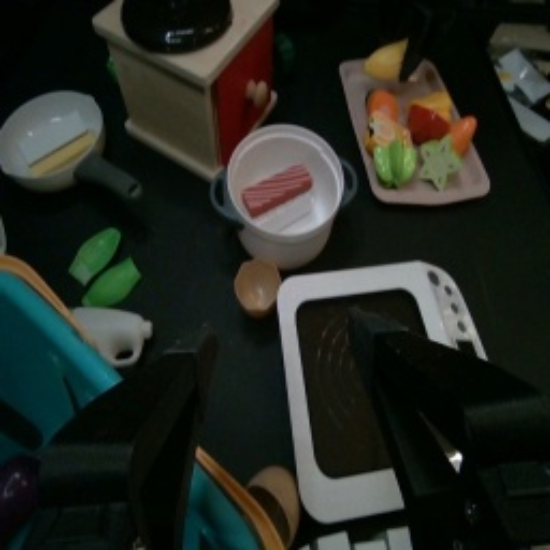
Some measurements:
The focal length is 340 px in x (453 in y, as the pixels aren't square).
What's the depth of pixel [338, 295] in this frame? Reply in plain English.
From the look of it, pixel [338, 295] is 30.5cm from the camera.
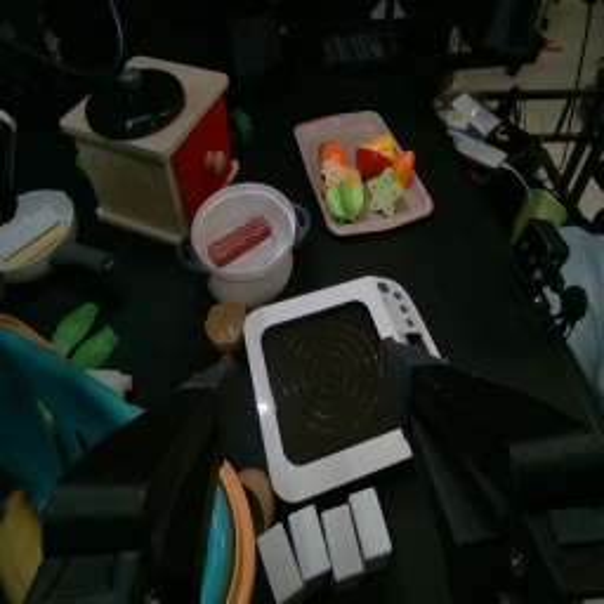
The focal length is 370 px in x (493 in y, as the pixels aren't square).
What's the depth of pixel [145, 119] in this frame? Reply in plain English.
From the look of it, pixel [145, 119] is 39.2cm from the camera.
